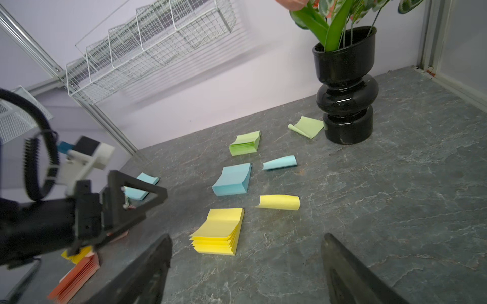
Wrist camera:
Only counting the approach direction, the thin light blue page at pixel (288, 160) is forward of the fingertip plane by 26 centimetres.
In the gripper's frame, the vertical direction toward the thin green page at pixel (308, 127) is down.
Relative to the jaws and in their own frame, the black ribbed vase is 18 centimetres right, 4 centimetres up and 25 centimetres forward.
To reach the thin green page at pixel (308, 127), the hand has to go right.
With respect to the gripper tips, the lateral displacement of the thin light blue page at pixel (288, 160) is 9 centimetres right.
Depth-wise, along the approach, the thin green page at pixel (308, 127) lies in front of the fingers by 35 centimetres.
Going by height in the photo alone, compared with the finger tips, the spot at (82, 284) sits lower.
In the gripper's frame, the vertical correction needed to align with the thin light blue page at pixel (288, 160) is 10 centimetres down.
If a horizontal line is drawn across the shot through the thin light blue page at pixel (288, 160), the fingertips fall below it.
